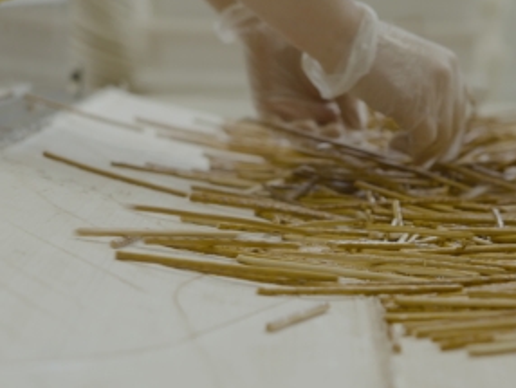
How far is the white latex glove at (403, 87) from the bundle of sticks at (457, 231)?
20.0 cm
